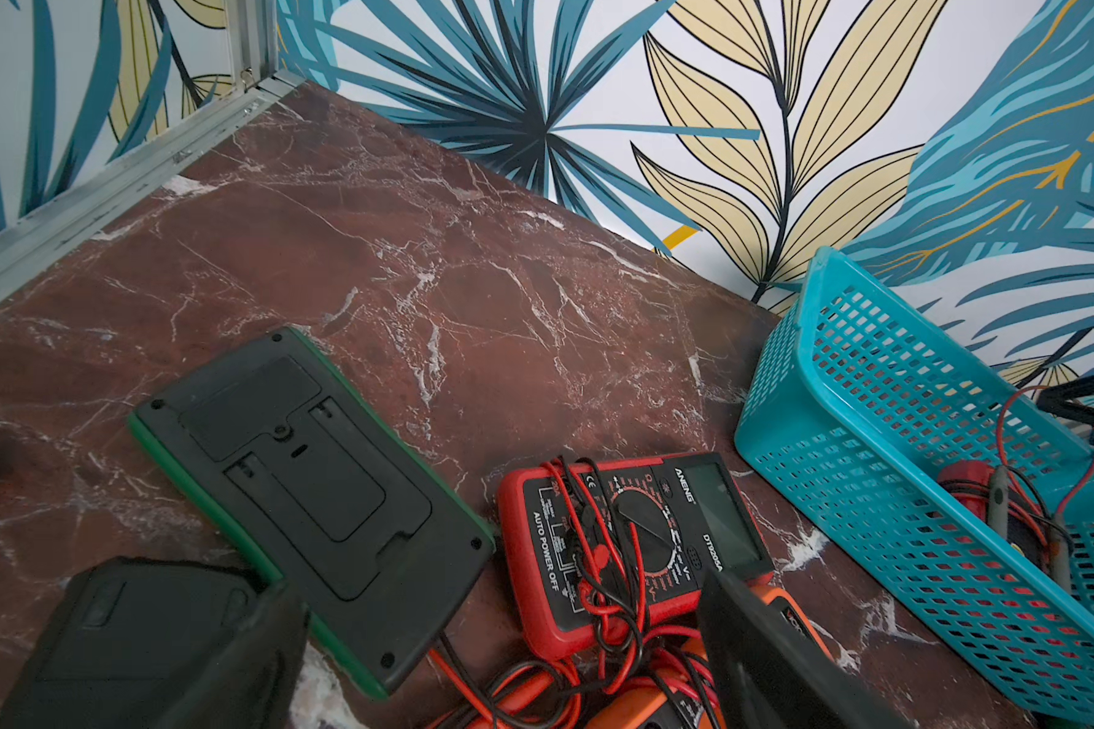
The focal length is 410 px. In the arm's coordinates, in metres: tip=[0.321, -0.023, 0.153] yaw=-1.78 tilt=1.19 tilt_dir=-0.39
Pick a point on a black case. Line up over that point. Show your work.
Black case: at (125, 630)
Where the gripper would land: (402, 648)
Offset right in the picture ≈ -0.095 m
Offset up in the picture ≈ 0.001 m
Picture right, in the arm's axes = (cos(yaw), sin(yaw)) = (cos(-1.78), sin(-1.78)) = (-0.208, -0.978)
Picture up, in the arm's axes = (-sin(yaw), cos(yaw)) = (0.978, -0.208)
Move = offset right × picture right + offset up × picture up = -0.095 × (-0.208, -0.978) + 0.001 × (0.978, -0.208) = (0.021, 0.093) m
Target = tip + move = (0.321, -0.023) + (0.021, 0.093) = (0.342, 0.070) m
Length of the move = √(0.021² + 0.093²) = 0.095 m
Already lined up (within 0.02 m)? 0.095 ≥ 0.02, so no
